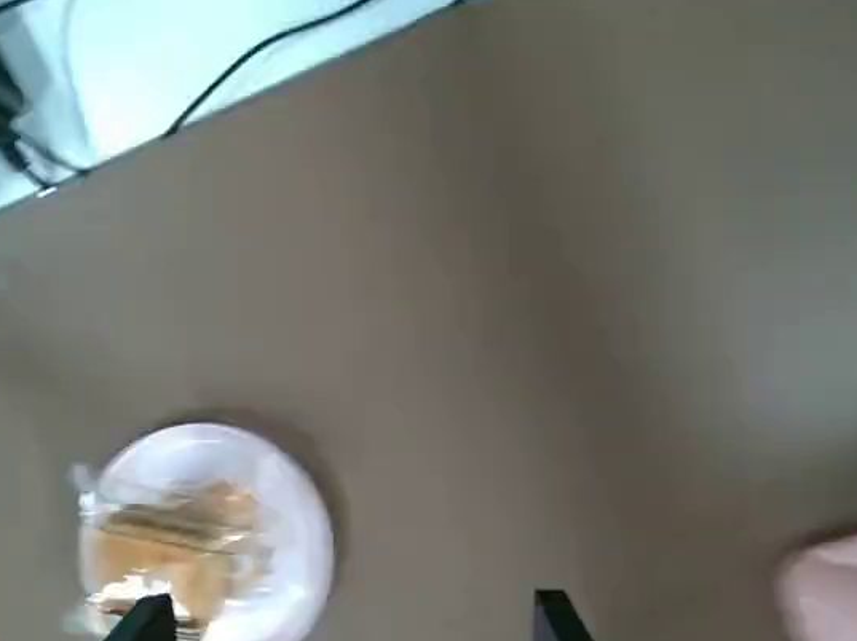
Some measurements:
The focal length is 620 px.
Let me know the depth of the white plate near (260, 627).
About 0.442 m
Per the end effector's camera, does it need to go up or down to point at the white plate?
Down
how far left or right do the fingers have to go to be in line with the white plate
0.088 m left
